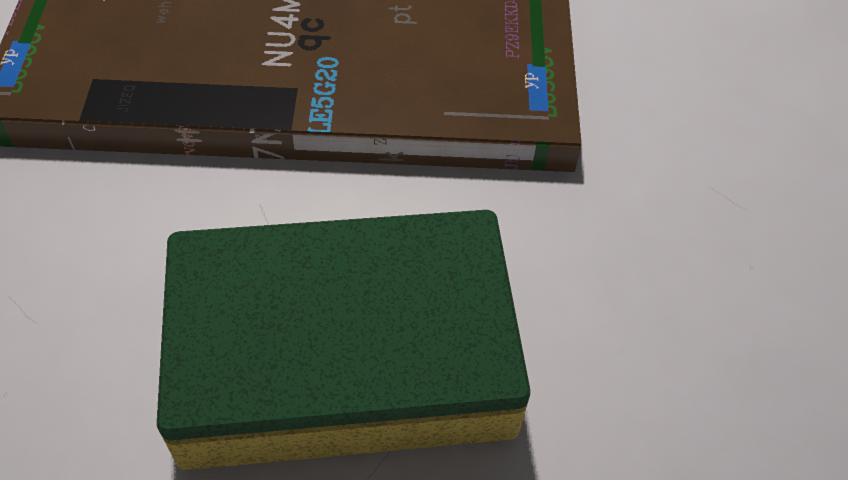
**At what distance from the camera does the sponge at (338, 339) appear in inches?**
Close to 9.4 inches.

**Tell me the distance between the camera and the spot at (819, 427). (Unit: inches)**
The depth is 10.2 inches.

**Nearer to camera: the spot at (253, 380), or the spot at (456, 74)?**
The spot at (253, 380), I think.

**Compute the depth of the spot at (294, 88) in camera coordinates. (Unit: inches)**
12.2 inches or so.

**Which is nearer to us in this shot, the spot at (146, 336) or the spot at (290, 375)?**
The spot at (290, 375) is nearer the lens.

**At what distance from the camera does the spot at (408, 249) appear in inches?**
That's 10.1 inches.

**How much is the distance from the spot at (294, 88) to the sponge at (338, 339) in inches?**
~4.2 inches

